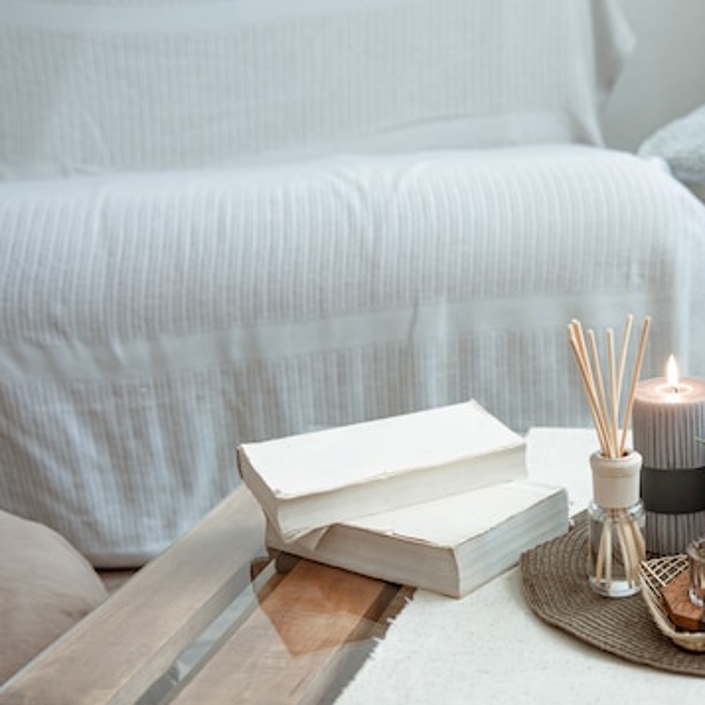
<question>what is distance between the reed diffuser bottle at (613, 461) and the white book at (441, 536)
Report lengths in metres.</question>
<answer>0.16 meters</answer>
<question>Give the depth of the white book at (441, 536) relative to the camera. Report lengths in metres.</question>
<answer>1.76 meters</answer>
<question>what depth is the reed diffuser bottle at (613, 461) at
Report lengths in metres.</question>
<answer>1.71 meters</answer>
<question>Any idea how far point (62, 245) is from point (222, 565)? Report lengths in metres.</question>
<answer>1.06 meters</answer>
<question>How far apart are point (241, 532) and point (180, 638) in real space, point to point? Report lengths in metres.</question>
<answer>0.22 meters</answer>
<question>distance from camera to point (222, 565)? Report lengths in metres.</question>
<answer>1.85 meters</answer>
